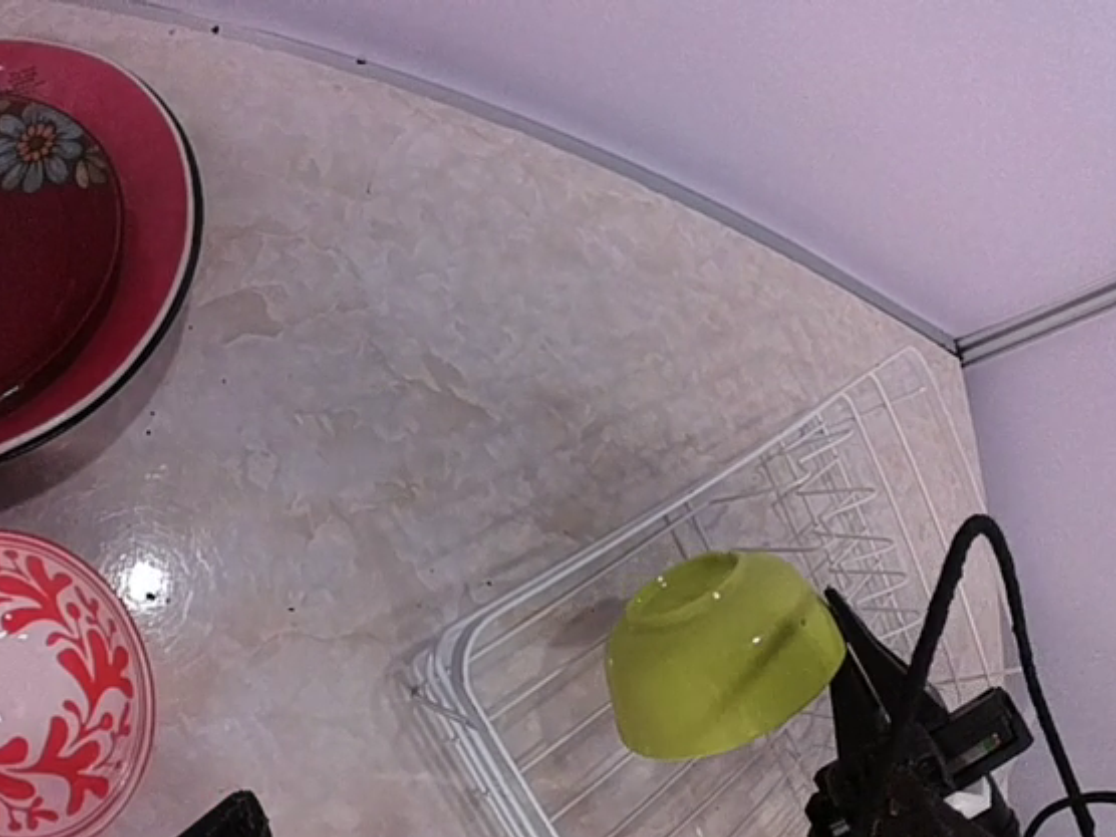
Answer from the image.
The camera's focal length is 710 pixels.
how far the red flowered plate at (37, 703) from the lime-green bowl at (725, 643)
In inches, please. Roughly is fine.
11 in
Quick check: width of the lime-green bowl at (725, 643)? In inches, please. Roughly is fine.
4 in
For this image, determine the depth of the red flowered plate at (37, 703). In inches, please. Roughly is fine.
9 in
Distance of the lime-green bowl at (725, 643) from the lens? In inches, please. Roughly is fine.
10 in
